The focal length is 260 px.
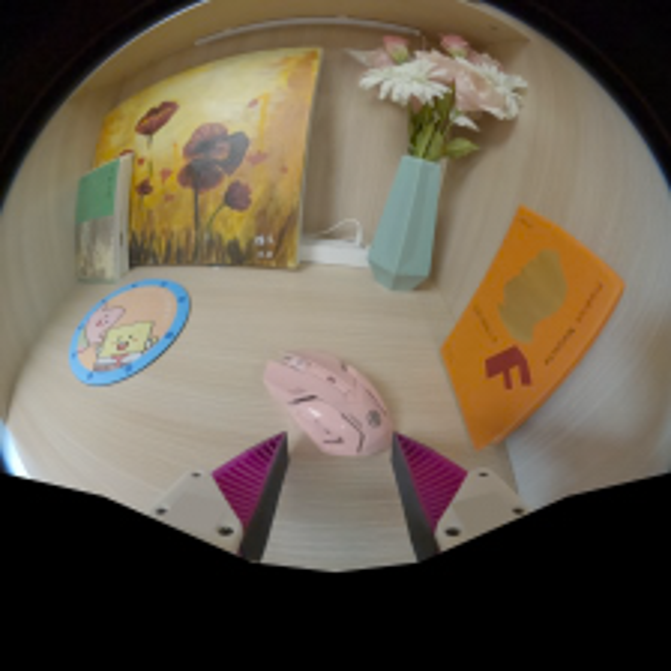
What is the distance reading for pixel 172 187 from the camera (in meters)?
0.310

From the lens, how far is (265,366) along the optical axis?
0.253 metres

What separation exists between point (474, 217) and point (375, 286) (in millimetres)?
184

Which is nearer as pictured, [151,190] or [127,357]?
[127,357]

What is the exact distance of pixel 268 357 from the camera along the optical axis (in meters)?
0.262

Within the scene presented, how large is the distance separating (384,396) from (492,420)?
10.5 centimetres

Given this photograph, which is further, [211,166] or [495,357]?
[211,166]

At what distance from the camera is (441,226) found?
39.2cm

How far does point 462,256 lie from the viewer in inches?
13.05

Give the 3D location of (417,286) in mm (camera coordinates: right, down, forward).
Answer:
(134, -80, 411)

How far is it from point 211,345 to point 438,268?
362mm

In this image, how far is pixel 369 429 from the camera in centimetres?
18.3

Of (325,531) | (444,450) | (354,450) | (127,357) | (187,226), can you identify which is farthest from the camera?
(187,226)

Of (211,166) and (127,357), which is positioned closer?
(127,357)

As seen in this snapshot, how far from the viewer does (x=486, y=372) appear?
20.3 centimetres

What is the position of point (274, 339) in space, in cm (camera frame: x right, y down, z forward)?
(-6.8, 0.6, 28.3)

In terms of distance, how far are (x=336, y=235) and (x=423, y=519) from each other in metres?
0.456

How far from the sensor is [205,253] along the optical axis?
36.9 centimetres

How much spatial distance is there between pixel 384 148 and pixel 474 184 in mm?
170

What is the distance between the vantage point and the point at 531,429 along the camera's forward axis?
0.172 meters

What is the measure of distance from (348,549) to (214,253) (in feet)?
1.364

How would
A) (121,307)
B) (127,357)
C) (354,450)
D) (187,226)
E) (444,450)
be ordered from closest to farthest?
(354,450) → (444,450) → (127,357) → (121,307) → (187,226)

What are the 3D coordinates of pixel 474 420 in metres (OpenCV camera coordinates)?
(0.127, 0.079, 0.207)
